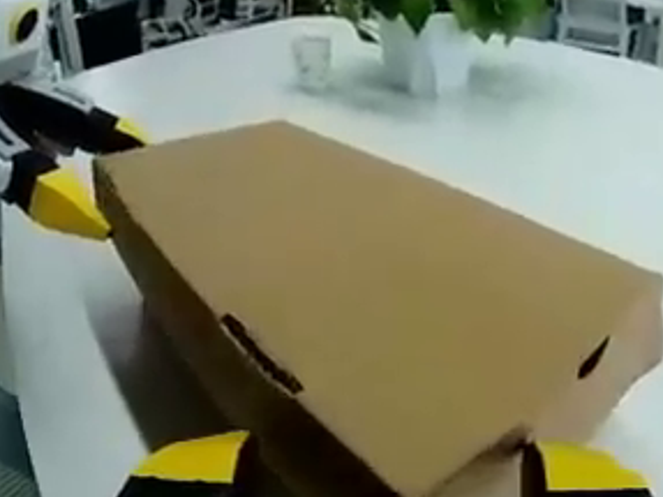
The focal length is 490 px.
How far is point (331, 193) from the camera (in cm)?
19.8
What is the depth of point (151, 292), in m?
0.191
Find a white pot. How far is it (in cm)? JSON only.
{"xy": [430, 63], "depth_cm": 71.0}
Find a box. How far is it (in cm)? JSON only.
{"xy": [389, 324], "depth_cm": 13.1}
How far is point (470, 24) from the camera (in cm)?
63.1
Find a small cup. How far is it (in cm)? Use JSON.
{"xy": [310, 47], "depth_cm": 77.6}
